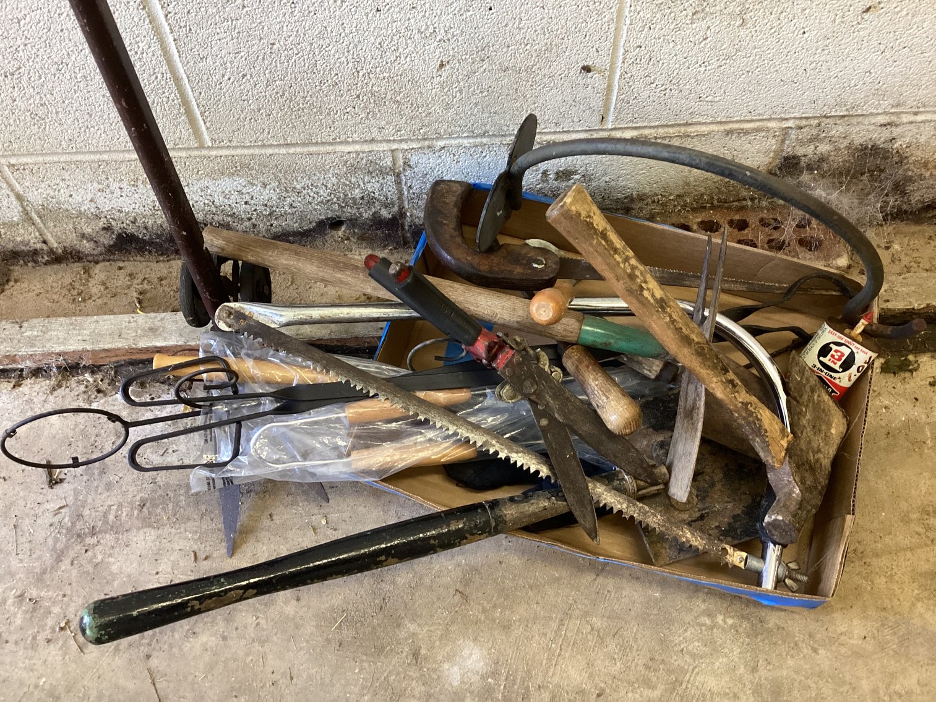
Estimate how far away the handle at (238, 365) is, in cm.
84.8
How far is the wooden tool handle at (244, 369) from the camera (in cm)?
84.8
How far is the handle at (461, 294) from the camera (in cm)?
84.9
